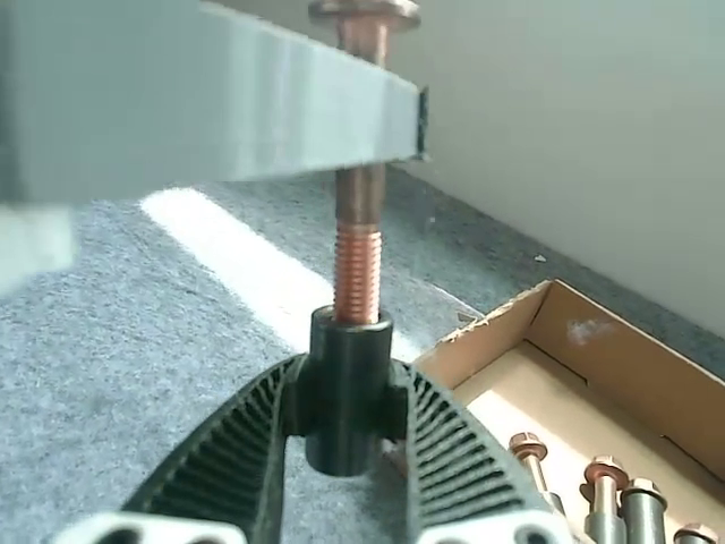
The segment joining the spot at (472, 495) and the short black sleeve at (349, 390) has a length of 35 mm.
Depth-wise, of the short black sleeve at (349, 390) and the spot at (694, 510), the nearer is the short black sleeve at (349, 390).
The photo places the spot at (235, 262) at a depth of 362 mm.
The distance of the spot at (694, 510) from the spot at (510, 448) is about 106 mm.
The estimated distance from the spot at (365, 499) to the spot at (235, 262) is 193 mm.
